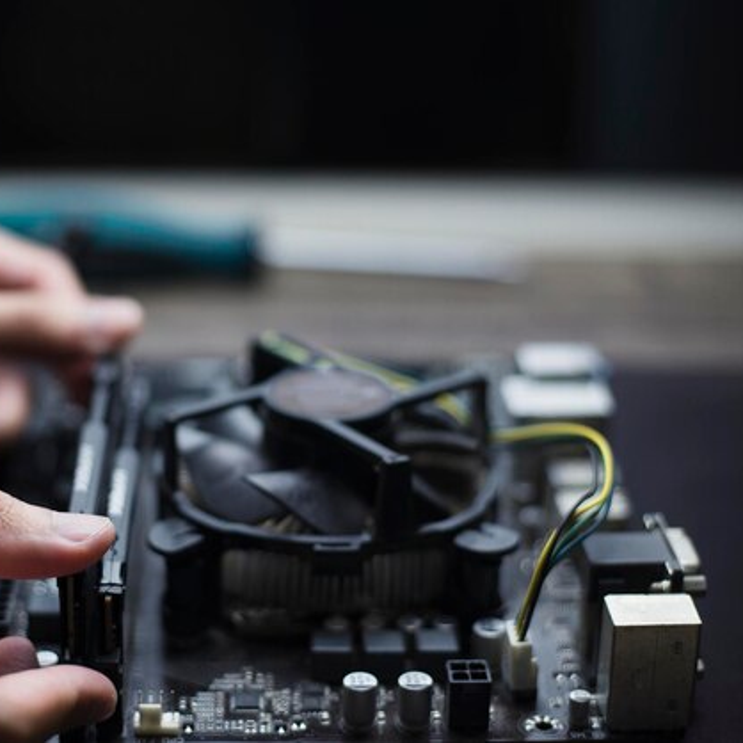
[request] Does the cpu cooler fan at pixel (327, 493) have a width larger than 3.6 centimeters? (Y/N)
[reply] Y.
[request] Estimate the camera's range to the white connector at pixel (518, 663). In centimetres, please.
[reply] 51.9 centimeters from the camera.
